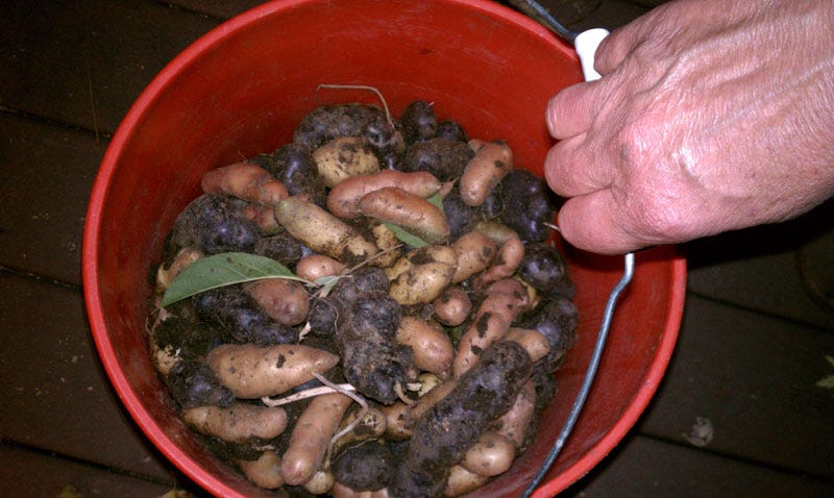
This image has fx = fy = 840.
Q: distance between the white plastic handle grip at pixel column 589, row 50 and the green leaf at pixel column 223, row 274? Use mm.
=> 218 millimetres
